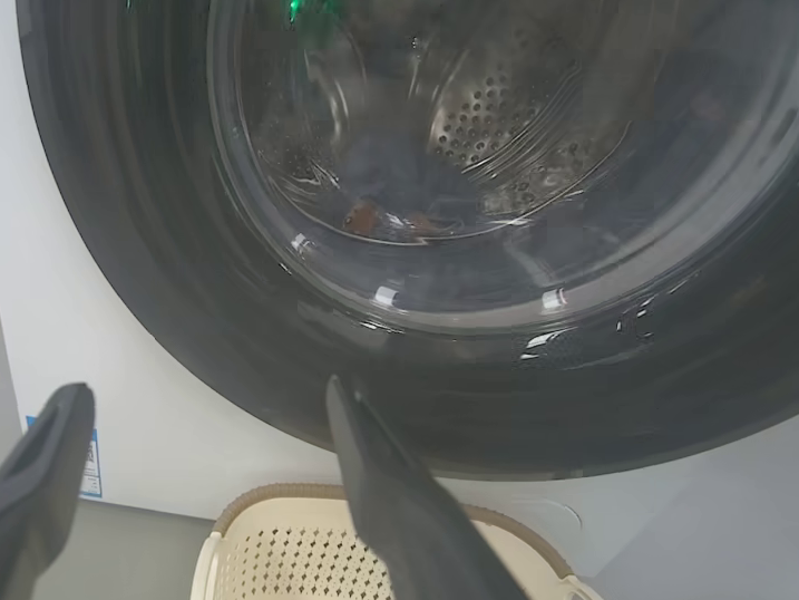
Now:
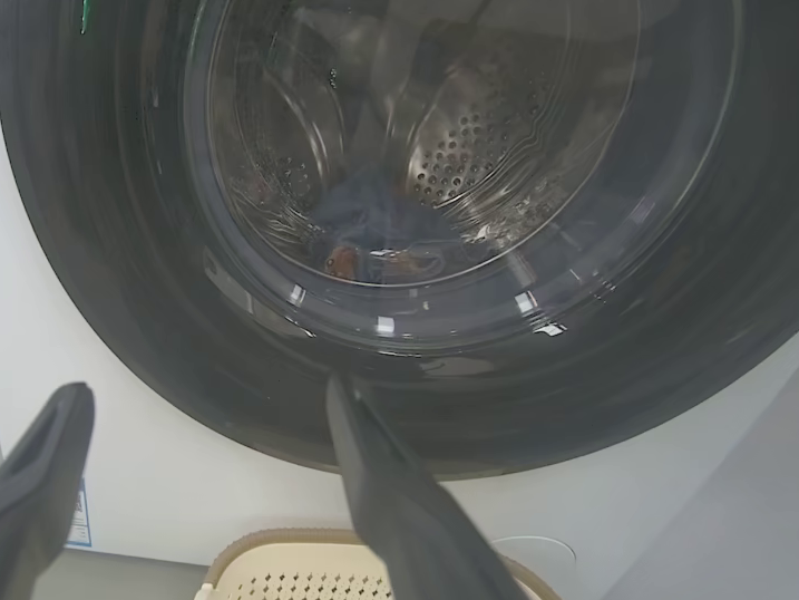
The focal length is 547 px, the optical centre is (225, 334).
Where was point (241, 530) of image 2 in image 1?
[249, 483]
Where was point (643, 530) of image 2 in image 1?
[651, 497]
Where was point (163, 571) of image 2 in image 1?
[170, 524]
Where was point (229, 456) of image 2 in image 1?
[240, 411]
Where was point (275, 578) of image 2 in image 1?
[282, 532]
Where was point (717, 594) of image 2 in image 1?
[719, 569]
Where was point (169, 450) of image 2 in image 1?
[182, 403]
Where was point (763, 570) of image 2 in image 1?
[767, 548]
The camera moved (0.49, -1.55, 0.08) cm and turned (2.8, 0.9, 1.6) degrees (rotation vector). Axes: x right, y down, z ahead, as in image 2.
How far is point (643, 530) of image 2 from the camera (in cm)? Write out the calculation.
Match in image 1: (651, 497)
Lens distortion: too large to triangulate
Depth by eye ≈ 46.4 cm
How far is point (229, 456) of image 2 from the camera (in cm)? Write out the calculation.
Match in image 1: (240, 411)
Lens distortion: small
Without the rotation = (240, 411) rotated by (-2.8, -0.9, -1.6) degrees = (234, 438)
Shift in y = 438 - 456 = -18 px
Pixels from centre = 438 - 334 = 104 px
Depth = (focal length · move down - pixels from centre · move ahead) / shift = (547 · (-1.55) - 104 · 0.08) / (-18) = (-847.85 - 8.32) / (-18) = -856.17 / (-18) = 47.6 cm
